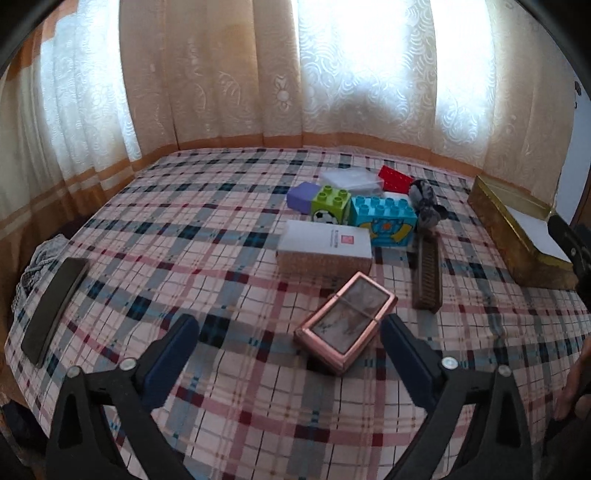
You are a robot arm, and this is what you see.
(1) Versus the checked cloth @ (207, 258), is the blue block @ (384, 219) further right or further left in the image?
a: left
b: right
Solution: b
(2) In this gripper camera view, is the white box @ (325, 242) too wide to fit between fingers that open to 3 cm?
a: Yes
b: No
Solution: a
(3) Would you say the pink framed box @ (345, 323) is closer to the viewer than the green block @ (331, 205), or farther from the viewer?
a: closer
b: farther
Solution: a
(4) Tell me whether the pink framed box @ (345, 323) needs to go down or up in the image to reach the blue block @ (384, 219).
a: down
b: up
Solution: b
